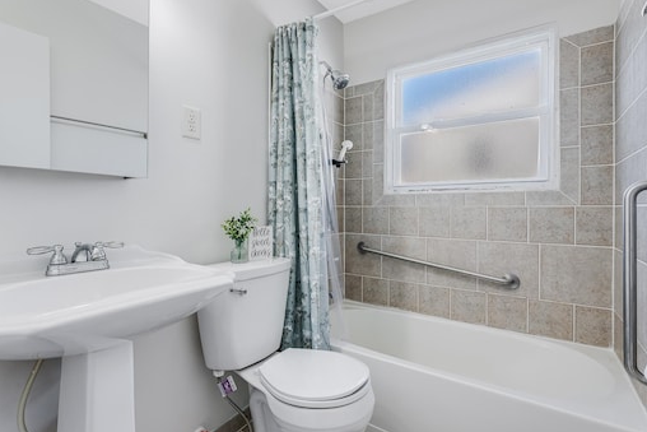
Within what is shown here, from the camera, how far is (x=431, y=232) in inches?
85.4

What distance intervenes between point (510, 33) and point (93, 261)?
2.27 metres

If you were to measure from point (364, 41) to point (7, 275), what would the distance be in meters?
2.33

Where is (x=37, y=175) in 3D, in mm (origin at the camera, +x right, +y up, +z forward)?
(-873, 125, 1053)

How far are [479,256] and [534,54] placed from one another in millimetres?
1168

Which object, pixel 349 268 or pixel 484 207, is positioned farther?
pixel 349 268

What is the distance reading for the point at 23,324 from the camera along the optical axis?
0.66 metres

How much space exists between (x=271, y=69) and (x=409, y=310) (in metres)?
1.68

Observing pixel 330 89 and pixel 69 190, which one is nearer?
pixel 69 190

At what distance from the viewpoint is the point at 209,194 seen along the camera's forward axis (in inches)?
61.4

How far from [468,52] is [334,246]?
1.41 m

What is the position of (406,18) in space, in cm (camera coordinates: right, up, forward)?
(54, 129, 223)

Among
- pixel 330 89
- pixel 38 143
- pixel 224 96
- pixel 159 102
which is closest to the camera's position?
pixel 38 143

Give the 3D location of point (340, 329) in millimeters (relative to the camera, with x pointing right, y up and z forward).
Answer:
(91, -601, 1862)

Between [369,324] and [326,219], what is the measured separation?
0.90m

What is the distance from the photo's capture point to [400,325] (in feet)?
7.27

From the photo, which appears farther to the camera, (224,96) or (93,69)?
(224,96)

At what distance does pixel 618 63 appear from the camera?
1609mm

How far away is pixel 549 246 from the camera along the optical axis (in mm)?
1817

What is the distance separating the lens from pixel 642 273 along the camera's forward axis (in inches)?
48.6

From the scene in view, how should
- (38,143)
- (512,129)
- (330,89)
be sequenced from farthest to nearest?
(330,89)
(512,129)
(38,143)

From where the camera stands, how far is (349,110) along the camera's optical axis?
250 cm

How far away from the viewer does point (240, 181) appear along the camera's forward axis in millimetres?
1710
